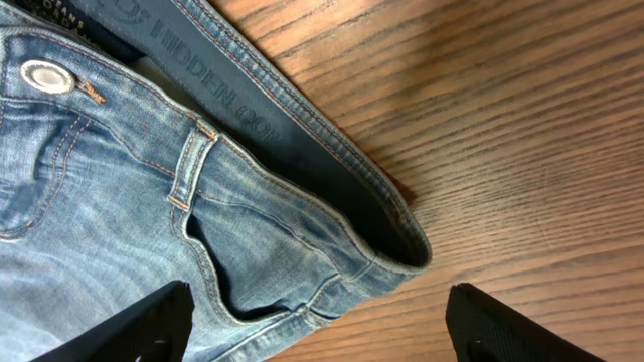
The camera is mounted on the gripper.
Compute the distance along the gripper's forward axis from the finger tips to the jeans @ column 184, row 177. [cm] 7.6
how far up or down should you move the gripper, in its own frame, to line up on the jeans in cm? Use signs: + is up. 0.5
Need the left-right offset of the pocket @ column 41, row 127 wrt the fingertips. [cm] Positive means right. -14.1
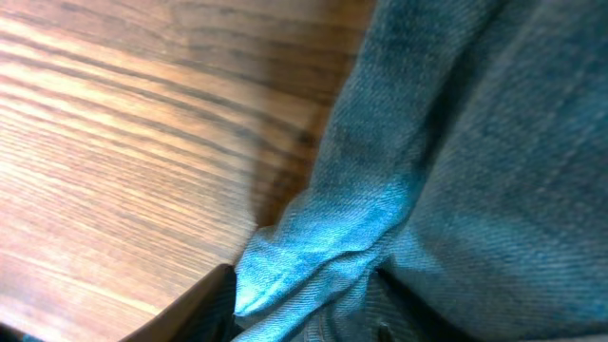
how far up or down should you move the gripper, in its own frame, to line up on the jeans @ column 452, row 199 in cm? Count up as positive. 3.8
Need the left-right offset of the jeans wrt the fingertips. [cm] Positive means right. 3.2
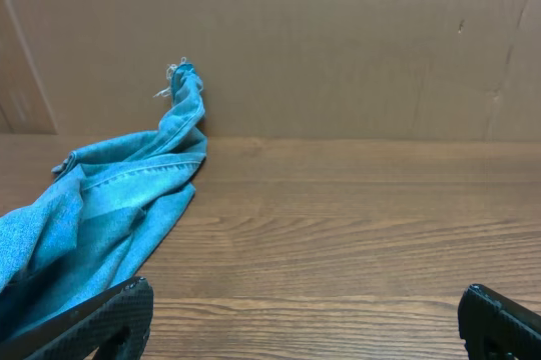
Need the left-right offset of the jeans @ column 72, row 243 wrt the fingertips. [cm] Count right as positive. -18.2
